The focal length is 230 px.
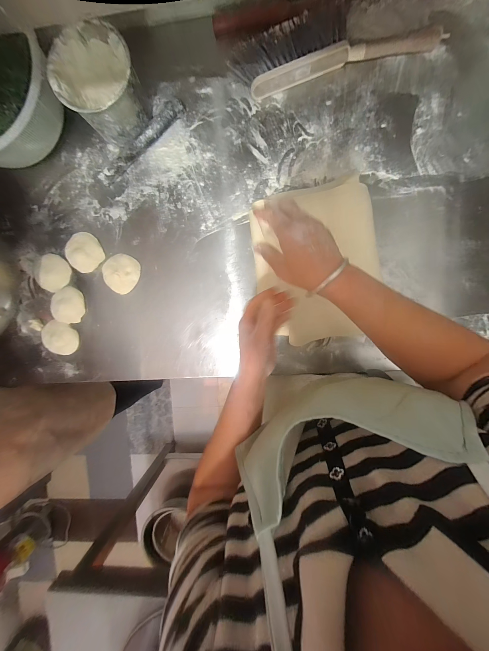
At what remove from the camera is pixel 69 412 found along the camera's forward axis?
2.073 feet

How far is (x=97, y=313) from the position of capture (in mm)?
559

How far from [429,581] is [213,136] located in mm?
699

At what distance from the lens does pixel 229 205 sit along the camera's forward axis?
20.11 inches

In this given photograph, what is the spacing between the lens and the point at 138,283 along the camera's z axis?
0.535 metres

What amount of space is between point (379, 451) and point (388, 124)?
24.68 inches

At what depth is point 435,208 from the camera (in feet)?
1.565

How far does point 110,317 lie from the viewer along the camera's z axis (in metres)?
0.561

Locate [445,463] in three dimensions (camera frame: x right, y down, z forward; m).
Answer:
(0.146, 0.100, 0.164)

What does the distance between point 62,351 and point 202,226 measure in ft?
1.497

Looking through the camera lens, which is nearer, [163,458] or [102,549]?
[102,549]

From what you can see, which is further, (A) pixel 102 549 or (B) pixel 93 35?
(A) pixel 102 549

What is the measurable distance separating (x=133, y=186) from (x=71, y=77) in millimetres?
195

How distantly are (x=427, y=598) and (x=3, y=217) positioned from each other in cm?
87.2

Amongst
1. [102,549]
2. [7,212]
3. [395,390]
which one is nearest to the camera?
[395,390]

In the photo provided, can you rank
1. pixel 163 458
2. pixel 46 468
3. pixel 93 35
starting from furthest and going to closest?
pixel 163 458 → pixel 46 468 → pixel 93 35

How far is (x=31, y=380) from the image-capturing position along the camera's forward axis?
1.833ft

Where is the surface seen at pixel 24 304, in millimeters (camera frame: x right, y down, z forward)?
(-541, -52, 557)

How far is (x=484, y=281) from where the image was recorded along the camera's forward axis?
47.7 cm

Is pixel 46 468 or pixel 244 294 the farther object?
pixel 46 468

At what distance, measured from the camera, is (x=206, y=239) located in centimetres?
52.3

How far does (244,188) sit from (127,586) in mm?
1323

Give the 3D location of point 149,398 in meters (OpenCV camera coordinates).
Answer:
(-0.569, 0.439, 1.356)
